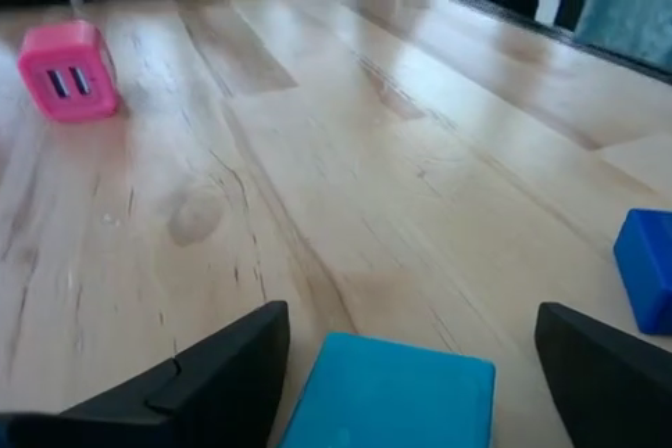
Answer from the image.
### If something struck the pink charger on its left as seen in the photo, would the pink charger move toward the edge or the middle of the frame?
the middle

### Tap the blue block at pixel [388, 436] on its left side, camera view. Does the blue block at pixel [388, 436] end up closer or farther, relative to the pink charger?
farther

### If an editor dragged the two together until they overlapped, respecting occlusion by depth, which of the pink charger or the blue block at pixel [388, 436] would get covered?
the pink charger

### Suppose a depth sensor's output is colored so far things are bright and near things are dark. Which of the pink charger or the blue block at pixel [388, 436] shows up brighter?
the pink charger

